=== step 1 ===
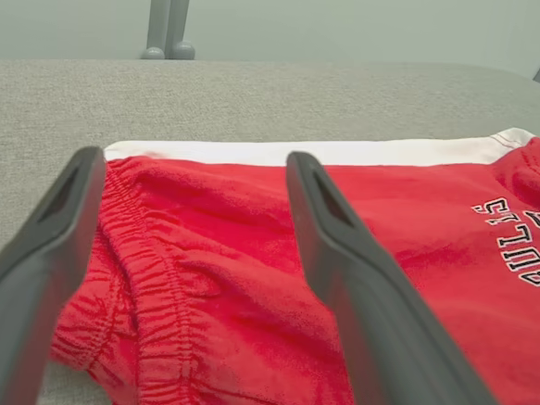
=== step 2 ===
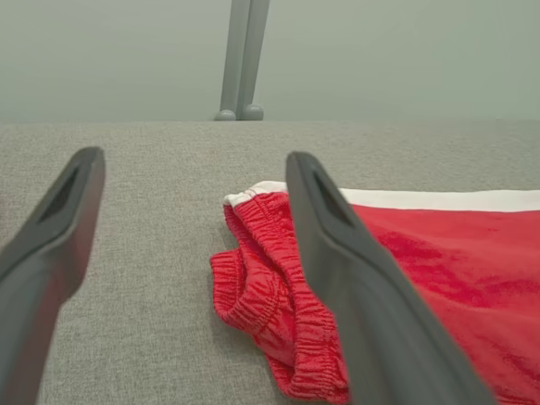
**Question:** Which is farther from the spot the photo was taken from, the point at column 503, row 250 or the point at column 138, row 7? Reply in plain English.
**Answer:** The point at column 138, row 7.

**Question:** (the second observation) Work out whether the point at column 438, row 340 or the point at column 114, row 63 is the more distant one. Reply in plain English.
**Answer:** The point at column 114, row 63 is the more distant one.

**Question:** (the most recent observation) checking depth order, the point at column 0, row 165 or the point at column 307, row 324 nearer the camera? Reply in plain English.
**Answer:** The closer one is the point at column 307, row 324.

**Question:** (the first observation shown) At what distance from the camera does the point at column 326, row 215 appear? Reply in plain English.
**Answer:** The point at column 326, row 215 sits about 8.8 centimeters away.

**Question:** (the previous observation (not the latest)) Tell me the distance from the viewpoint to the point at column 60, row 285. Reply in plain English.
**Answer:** That's 7.5 centimeters.

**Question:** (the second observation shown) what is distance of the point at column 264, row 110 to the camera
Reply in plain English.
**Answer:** 81.0 centimeters, roughly.

